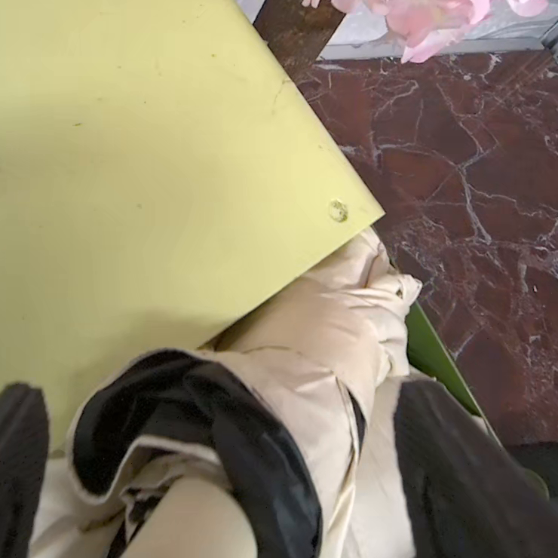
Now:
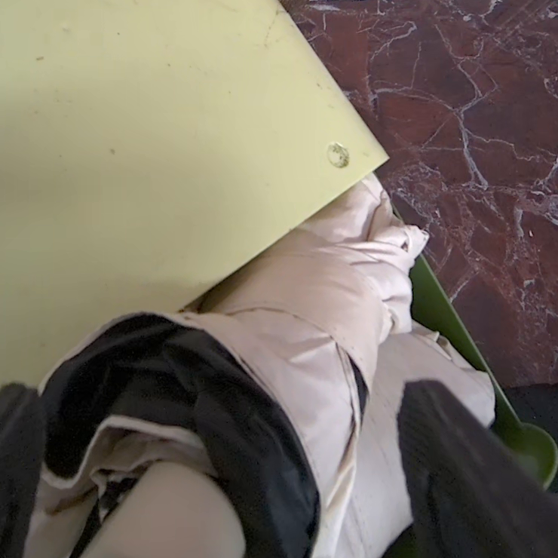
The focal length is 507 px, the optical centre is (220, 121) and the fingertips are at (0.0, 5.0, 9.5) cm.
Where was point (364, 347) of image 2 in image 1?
[362, 382]
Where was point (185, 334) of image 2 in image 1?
[203, 366]
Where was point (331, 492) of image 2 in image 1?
[333, 513]
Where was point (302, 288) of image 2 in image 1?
[306, 329]
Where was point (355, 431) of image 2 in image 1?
[354, 458]
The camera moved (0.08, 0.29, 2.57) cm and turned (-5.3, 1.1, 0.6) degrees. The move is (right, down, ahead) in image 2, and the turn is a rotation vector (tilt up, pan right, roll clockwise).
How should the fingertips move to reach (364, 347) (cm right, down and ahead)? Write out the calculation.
In image 1: (362, 382)
Lens distortion: small, but non-square pixels can throw off triangulation
Estimated depth: about 15.3 cm
Right of the camera: about 4.4 cm
Down from the camera: about 6.4 cm
From the fingertips = (right, down, depth) - fingertips = (4.4, 6.4, 15.3) - (0.0, 5.0, 9.5) = (4.4, 1.4, 5.8) cm
Would the fingertips close on that exact spot? no
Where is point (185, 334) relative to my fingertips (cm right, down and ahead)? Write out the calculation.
In image 1: (203, 366)
Lens distortion: small, but non-square pixels can throw off triangulation
Estimated depth: about 12.4 cm
Right of the camera: about -0.8 cm
Down from the camera: about 4.9 cm
From the fingertips = (right, down, depth) - fingertips = (-0.8, 4.9, 12.4) - (0.0, 5.0, 9.5) = (-0.8, -0.1, 2.9) cm
Would the fingertips close on that exact spot? no
